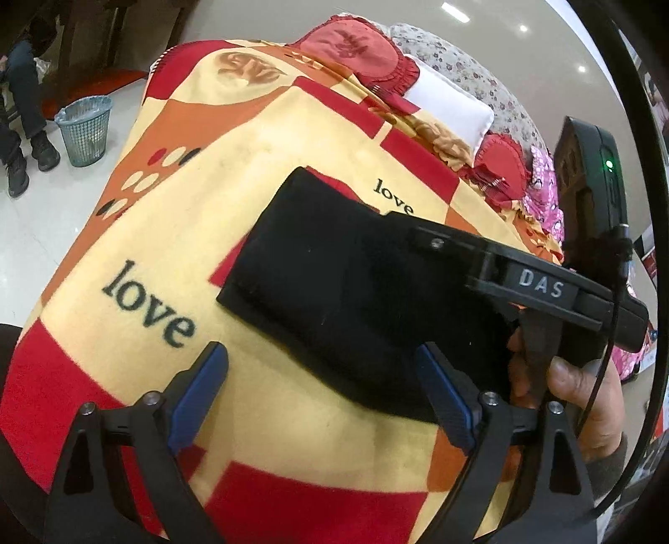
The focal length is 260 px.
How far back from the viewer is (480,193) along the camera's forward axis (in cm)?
72.3

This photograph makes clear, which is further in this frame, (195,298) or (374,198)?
(374,198)

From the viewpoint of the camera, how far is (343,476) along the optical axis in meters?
0.107

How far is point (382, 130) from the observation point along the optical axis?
279 mm

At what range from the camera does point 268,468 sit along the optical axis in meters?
0.096

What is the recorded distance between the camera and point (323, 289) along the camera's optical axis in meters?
0.127

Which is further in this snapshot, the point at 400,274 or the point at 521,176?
the point at 521,176

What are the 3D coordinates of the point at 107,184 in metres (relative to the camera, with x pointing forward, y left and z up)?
(0.257, 0.307, 0.128)

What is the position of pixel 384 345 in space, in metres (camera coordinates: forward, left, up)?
(0.128, -0.033, -0.038)

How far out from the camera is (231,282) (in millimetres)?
117

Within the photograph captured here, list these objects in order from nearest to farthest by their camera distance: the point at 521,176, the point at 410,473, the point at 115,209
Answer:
the point at 410,473
the point at 115,209
the point at 521,176

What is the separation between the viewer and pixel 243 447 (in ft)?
0.317

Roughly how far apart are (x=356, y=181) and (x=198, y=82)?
0.351m

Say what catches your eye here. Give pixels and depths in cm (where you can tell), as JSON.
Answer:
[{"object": "red ruffled pillow", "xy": [360, 53], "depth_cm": 59.9}, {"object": "blue wastebasket", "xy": [82, 130]}, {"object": "black pants", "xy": [334, 285], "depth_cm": 13.2}, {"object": "white pillow", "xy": [451, 108], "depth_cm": 63.8}]

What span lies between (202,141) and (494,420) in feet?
1.160

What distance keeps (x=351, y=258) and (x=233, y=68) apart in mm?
449

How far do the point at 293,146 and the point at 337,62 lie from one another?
0.642 metres

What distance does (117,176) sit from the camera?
0.259 m
